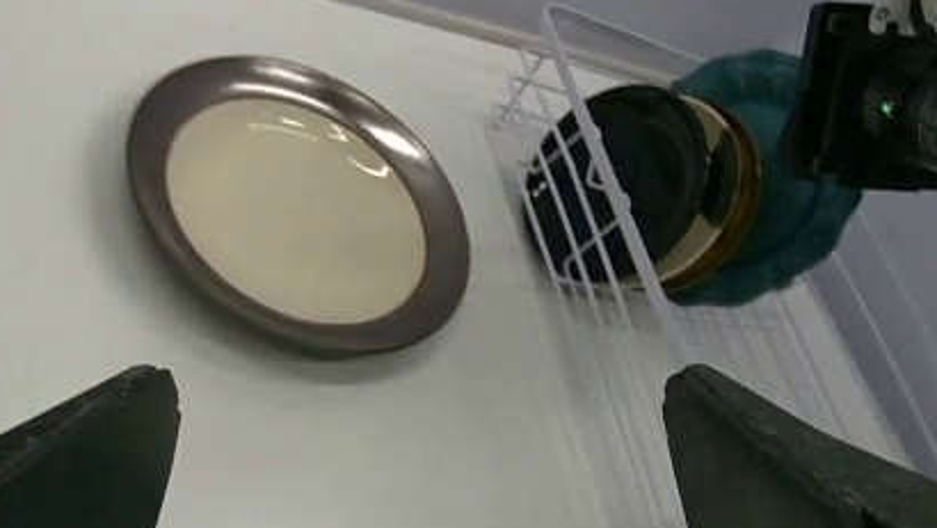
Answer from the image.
Determine if the end effector, advanced 0.6 m along its pointing direction, would still be short of the silver plate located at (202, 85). Answer yes or no.
Answer: No.
Does the silver plate appear on the left or right relative to the tool tip?
Answer: Left.
